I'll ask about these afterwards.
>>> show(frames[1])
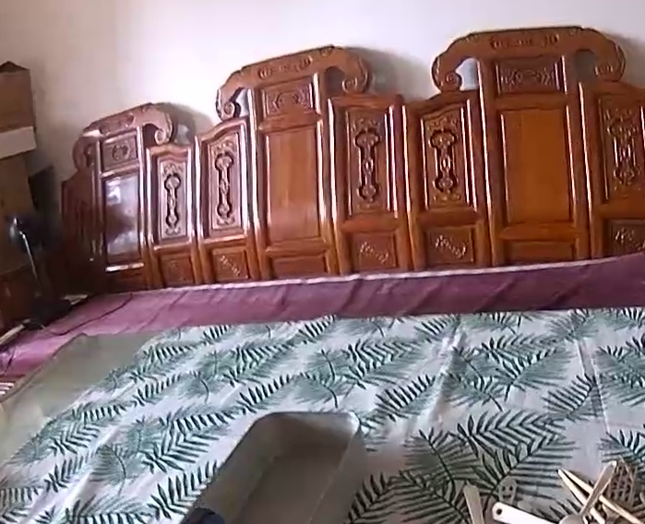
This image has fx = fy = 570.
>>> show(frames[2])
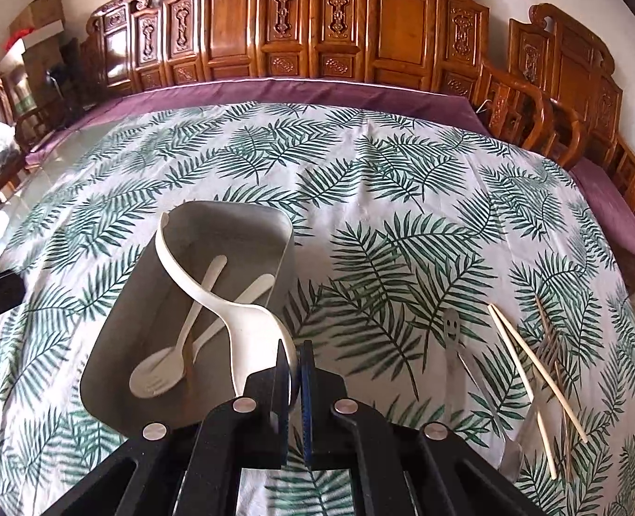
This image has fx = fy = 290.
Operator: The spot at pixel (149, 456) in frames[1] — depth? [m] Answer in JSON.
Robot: {"result_m": 0.67}
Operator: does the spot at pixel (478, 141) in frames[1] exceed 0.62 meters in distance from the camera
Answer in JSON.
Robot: {"result": true}
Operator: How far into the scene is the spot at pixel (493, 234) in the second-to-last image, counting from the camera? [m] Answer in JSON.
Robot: {"result_m": 1.48}
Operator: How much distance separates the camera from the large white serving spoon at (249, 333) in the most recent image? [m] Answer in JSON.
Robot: {"result_m": 0.14}
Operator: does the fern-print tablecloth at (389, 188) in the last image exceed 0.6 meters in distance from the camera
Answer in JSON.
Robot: {"result": false}
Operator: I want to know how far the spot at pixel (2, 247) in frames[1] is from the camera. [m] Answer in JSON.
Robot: {"result_m": 1.95}
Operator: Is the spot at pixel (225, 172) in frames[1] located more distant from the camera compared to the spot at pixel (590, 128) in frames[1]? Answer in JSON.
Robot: {"result": true}
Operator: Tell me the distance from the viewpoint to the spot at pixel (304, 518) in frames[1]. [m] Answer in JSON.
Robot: {"result_m": 0.50}
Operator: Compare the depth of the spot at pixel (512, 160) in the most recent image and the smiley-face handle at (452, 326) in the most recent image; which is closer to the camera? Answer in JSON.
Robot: {"result": "smiley-face handle at (452, 326) in the most recent image"}
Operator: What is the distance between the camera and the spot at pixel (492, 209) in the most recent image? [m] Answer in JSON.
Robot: {"result_m": 0.34}
